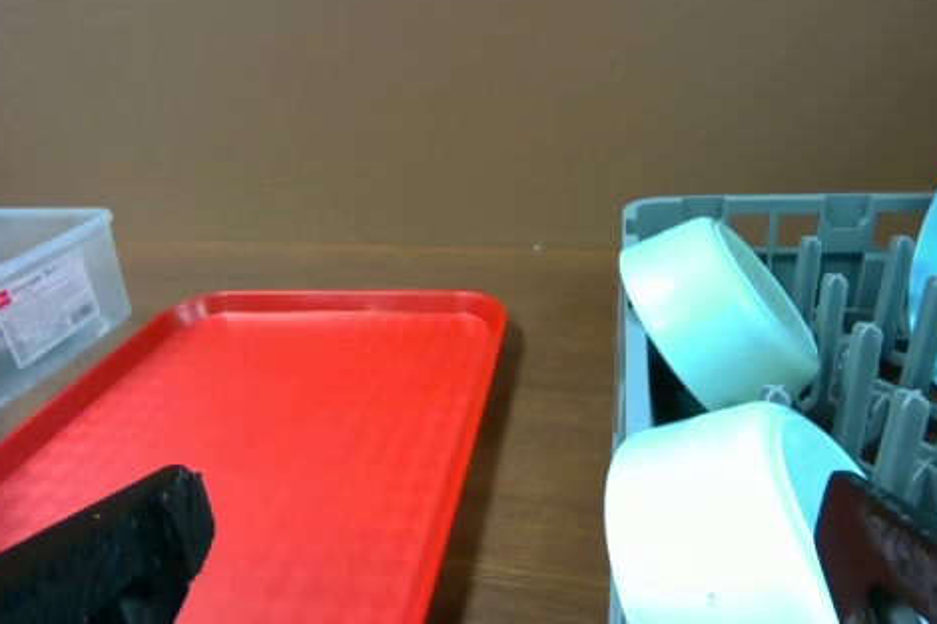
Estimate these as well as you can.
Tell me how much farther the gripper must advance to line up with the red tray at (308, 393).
The approach depth from the fingertips to the red tray at (308, 393) is about 295 mm.
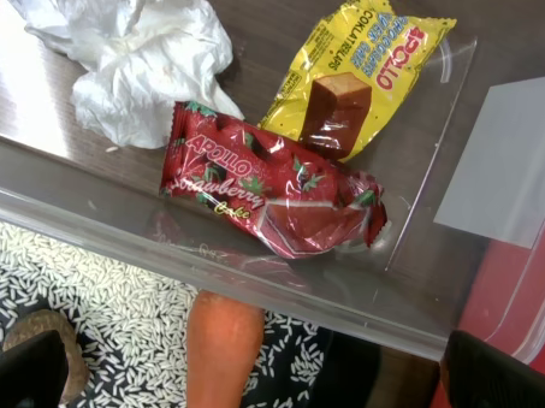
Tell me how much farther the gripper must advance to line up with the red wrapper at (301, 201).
The approach depth from the fingertips to the red wrapper at (301, 201) is about 99 mm.
